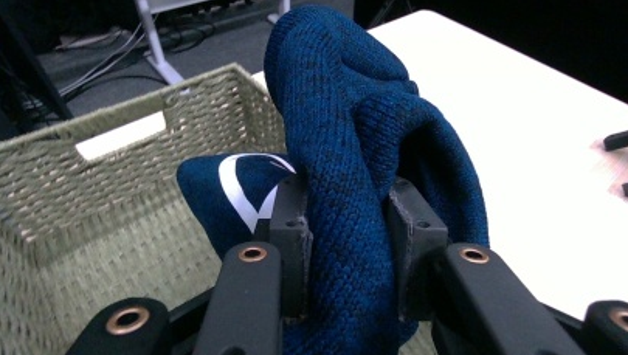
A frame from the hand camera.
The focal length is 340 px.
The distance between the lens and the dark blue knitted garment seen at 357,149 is 3.5 in.
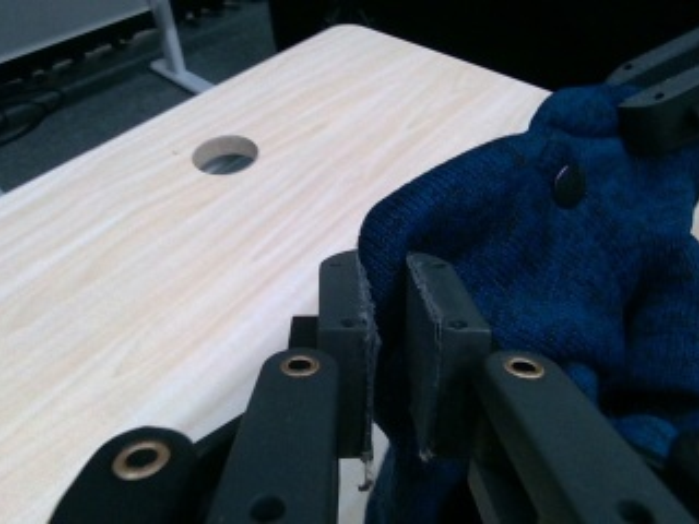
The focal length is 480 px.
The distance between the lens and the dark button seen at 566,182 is 4.7 in.
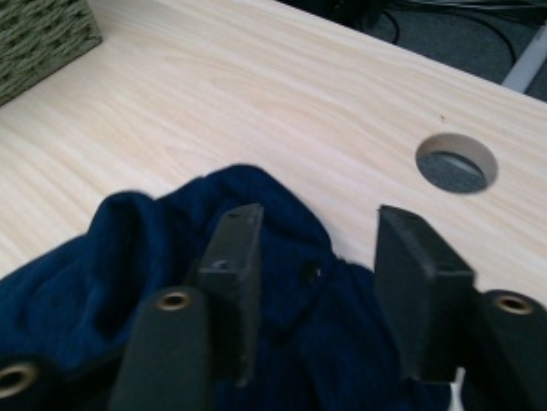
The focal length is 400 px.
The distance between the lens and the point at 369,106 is 10.9 in.
